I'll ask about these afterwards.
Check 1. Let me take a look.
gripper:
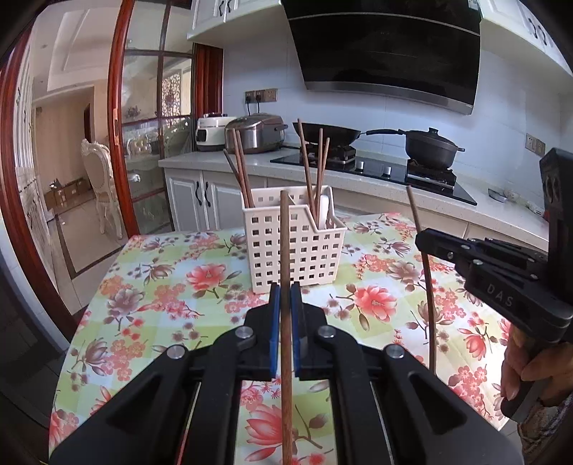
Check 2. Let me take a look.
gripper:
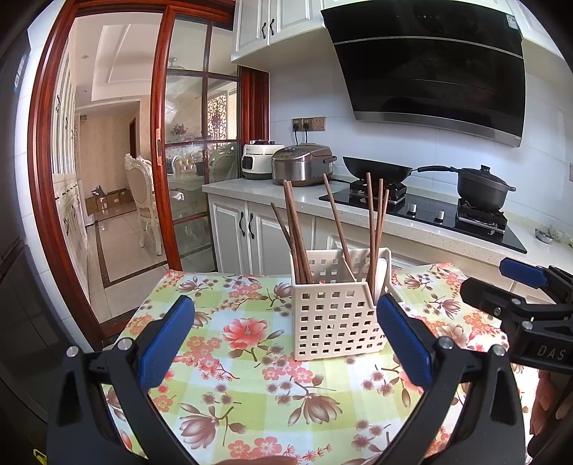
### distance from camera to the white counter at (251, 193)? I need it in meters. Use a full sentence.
Measured from the camera, the white counter at (251, 193) is 0.98m away.

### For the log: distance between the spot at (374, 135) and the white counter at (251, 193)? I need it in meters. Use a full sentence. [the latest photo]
The segment joining the spot at (374, 135) and the white counter at (251, 193) has a length of 0.75m.

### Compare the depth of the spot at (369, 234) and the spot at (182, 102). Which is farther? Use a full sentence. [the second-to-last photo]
Checking the spot at (369, 234) against the spot at (182, 102), the farther from the camera turns out to be the spot at (182, 102).

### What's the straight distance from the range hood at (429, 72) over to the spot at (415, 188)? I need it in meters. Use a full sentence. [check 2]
The range hood at (429, 72) and the spot at (415, 188) sit about 0.61m from each other.

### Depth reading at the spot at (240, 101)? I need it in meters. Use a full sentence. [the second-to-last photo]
Relative to the camera, the spot at (240, 101) sits at a depth of 1.34m.

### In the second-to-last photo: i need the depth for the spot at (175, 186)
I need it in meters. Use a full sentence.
The spot at (175, 186) lies at roughly 1.15m from the camera.

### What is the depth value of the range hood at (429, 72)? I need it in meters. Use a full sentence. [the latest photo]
Measured from the camera, the range hood at (429, 72) is 0.58m away.

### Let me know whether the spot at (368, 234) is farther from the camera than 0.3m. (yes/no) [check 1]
Yes

